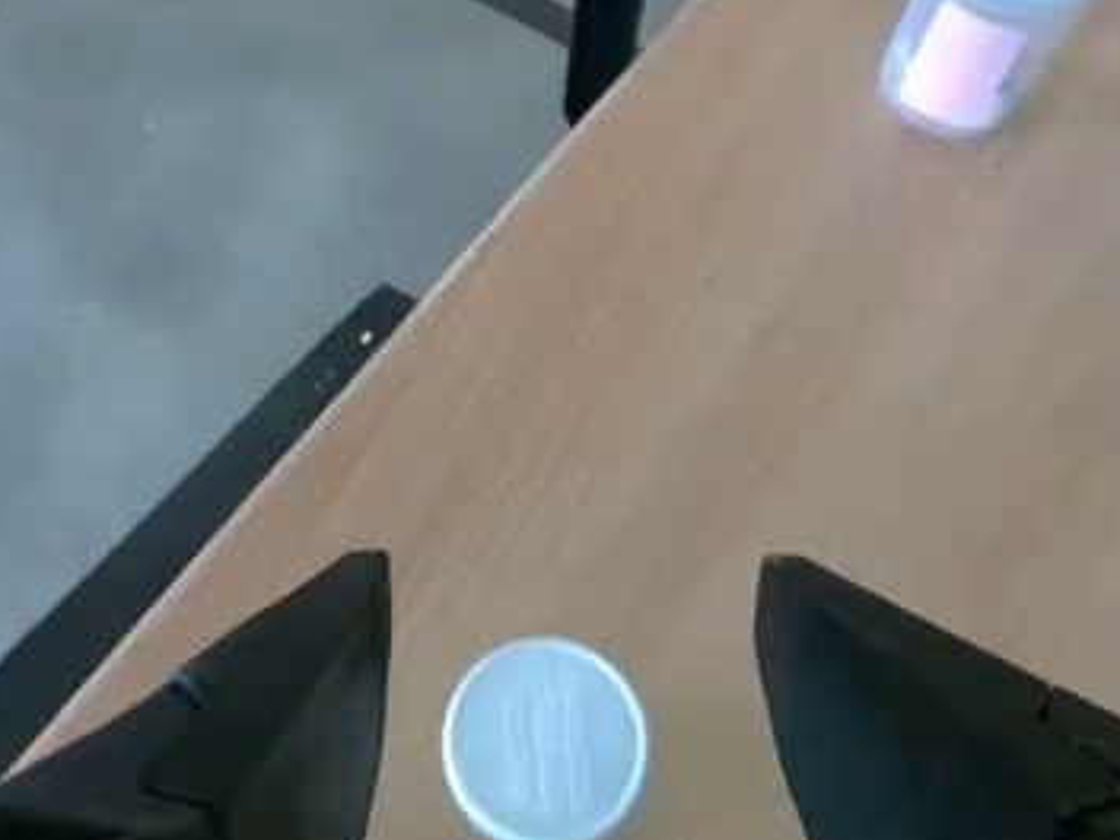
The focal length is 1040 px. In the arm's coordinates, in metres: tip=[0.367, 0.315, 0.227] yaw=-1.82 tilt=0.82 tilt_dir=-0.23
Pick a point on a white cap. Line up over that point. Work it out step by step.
White cap: at (545, 749)
Where the gripper would land: (581, 673)
Error right in the picture ≈ -0.005 m
Error up in the picture ≈ -0.009 m
Picture right, in the arm's axes = (cos(yaw), sin(yaw)) = (cos(-1.82), sin(-1.82)) = (-0.247, -0.969)
Picture up, in the arm's axes = (-sin(yaw), cos(yaw)) = (0.969, -0.247)
Move = error right × picture right + error up × picture up = -0.005 × (-0.247, -0.969) + (-0.009) × (0.969, -0.247) = (-0.007, 0.007) m
Target = tip + move = (0.367, 0.315) + (-0.007, 0.007) = (0.360, 0.322) m
Length of the move = √((-0.007)² + 0.007²) = 0.010 m
Lined up before moving (within 0.02 m)? 0.010 < 0.02, so yes
